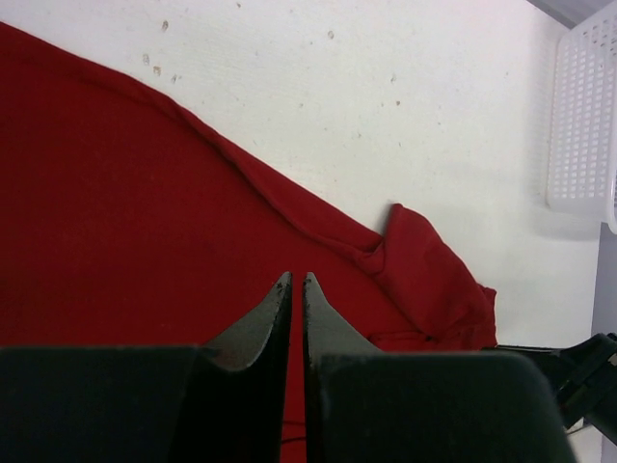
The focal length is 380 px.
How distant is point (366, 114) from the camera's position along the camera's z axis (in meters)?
0.411

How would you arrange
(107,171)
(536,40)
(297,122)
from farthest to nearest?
(536,40) > (297,122) > (107,171)

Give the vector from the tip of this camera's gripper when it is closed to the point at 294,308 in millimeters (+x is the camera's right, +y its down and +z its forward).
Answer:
(2, -3, -41)

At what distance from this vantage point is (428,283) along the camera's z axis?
16.86 inches

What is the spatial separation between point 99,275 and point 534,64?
0.646m

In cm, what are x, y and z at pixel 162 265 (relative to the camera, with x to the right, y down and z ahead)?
(-12.5, 2.6, 30.8)

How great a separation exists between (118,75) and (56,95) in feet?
0.147

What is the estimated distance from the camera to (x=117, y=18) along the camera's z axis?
0.284 meters

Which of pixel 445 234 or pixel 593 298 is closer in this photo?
pixel 445 234

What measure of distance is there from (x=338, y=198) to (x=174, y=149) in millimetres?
170

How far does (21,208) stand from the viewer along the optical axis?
257 mm

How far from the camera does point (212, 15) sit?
32.1cm

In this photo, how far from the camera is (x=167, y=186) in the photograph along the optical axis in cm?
30.7

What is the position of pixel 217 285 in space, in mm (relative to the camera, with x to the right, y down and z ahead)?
(-86, 45, 333)

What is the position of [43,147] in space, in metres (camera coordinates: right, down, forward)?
(-0.192, -0.062, 0.263)

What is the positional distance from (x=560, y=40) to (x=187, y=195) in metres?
0.637

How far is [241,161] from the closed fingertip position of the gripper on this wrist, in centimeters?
21.1

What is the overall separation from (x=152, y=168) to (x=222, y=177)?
0.188 feet

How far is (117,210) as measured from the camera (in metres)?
0.289

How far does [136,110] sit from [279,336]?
273mm

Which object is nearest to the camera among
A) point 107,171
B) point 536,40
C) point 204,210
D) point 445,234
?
point 107,171

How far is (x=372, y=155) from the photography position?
418 mm

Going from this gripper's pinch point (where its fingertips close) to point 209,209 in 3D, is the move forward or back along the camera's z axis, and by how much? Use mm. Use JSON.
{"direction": "forward", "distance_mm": 178}

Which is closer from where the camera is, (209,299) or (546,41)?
(209,299)

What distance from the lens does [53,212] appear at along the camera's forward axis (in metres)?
0.267

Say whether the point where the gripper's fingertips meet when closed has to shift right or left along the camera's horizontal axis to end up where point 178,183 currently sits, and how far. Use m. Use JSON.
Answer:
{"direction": "left", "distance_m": 0.105}
